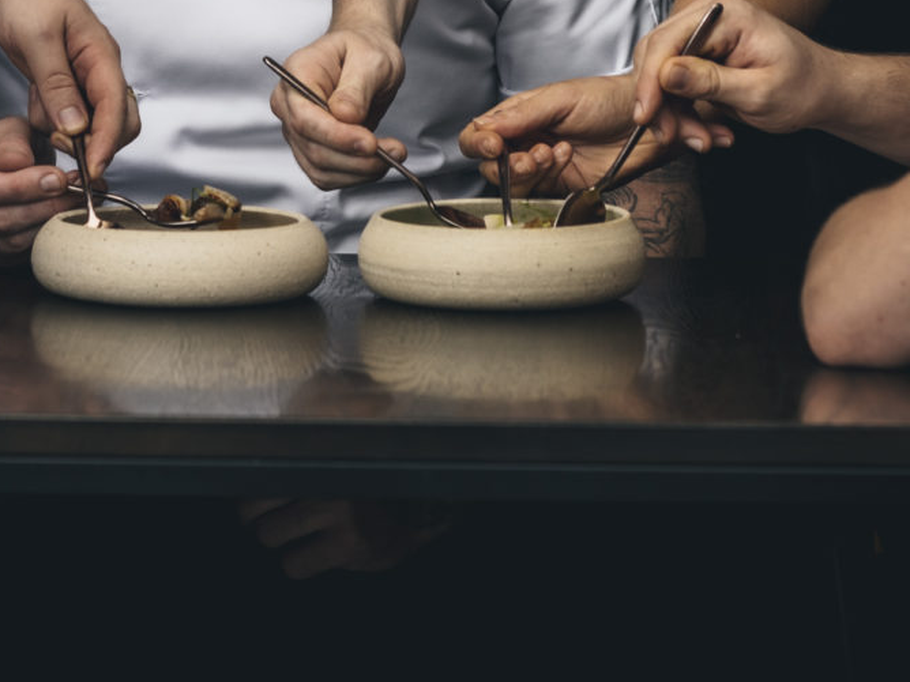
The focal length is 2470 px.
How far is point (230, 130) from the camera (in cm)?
201.3
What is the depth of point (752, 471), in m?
1.202
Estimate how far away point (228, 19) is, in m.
1.999
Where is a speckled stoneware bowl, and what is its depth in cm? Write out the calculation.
Pixel: (180, 260)
Edge pixels: (33, 260), (326, 260)
Size in the image = 326 − 33 = 293 px
Physical size ≈ 16.9 cm
Distance from the camera = focal length × physical size ÷ size in the image = 2470 × 16.9 ÷ 293 = 142.5 cm
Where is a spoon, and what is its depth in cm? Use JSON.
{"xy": [72, 188], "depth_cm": 158.6}
